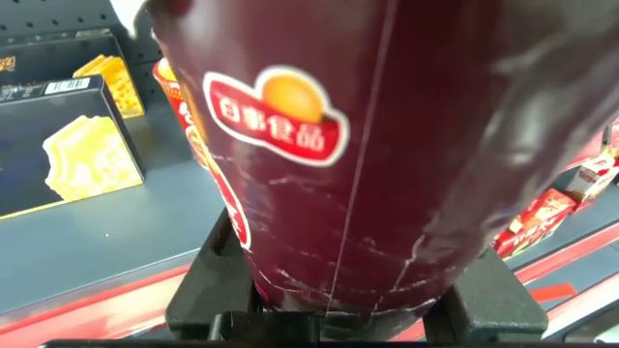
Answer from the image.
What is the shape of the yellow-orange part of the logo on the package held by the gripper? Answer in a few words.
Round, like a circle
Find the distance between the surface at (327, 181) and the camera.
Roughly 4.3 cm
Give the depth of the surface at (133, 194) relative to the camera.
Roughly 30.6 cm
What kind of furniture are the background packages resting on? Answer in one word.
Shelf
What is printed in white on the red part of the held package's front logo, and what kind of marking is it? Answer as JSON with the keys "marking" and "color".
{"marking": "Chinese characters", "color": "white"}
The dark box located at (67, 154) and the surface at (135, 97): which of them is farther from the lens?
The surface at (135, 97)
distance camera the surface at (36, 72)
Roughly 33.5 cm
